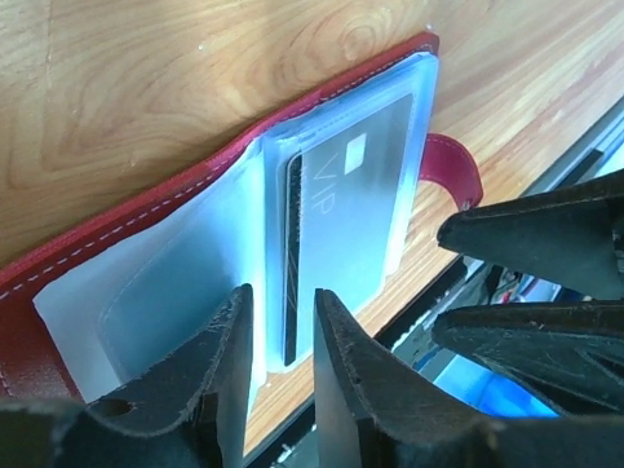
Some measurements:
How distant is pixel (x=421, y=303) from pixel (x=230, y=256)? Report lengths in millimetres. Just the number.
220
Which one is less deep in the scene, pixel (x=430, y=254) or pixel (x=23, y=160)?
pixel (x=23, y=160)
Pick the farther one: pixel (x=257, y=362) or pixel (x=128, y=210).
pixel (x=257, y=362)
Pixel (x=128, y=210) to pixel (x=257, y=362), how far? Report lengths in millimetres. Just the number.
91
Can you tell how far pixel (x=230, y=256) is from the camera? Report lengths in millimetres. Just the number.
144
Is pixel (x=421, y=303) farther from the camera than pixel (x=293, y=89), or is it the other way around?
pixel (x=421, y=303)
